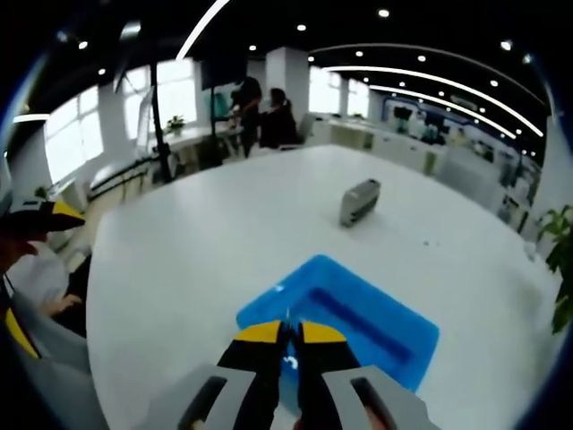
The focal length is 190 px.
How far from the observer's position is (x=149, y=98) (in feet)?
1.26

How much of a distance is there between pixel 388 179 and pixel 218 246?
572 mm

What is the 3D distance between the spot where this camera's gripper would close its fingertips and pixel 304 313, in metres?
0.09

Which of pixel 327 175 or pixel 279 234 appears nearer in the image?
pixel 279 234

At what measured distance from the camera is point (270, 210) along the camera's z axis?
0.40 meters

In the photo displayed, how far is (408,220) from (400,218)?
0.02m

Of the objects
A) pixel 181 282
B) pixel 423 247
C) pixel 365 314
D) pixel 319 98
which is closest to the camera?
pixel 365 314

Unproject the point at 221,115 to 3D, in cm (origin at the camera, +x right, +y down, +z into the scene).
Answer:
(-56.3, -93.4, 131.5)

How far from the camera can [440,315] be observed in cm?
18.5

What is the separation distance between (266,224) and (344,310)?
0.703 feet

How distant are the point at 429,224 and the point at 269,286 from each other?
1.285 ft

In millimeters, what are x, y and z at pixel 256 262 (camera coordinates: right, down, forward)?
(-49, 53, 277)

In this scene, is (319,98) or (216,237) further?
(319,98)

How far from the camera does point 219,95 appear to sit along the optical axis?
1211 mm

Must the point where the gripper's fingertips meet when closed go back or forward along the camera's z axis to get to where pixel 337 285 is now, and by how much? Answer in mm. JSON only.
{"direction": "forward", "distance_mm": 80}

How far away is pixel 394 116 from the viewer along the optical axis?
344.3cm

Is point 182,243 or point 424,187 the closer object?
point 182,243

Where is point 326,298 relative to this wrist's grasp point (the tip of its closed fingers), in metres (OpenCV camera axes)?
(0.041, 0.025, 0.092)

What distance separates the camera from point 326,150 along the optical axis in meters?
0.87

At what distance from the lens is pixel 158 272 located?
0.25m

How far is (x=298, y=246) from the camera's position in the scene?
1.008ft

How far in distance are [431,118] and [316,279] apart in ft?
16.24

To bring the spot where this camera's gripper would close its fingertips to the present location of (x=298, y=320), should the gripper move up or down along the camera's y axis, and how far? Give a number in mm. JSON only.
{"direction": "down", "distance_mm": 45}

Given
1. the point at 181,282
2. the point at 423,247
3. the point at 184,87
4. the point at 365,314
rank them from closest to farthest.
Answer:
the point at 365,314 < the point at 181,282 < the point at 423,247 < the point at 184,87

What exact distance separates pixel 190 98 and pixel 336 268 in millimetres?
4097

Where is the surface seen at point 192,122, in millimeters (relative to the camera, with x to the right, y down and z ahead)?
(-1918, -2093, 3019)

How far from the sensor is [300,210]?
39.8 cm
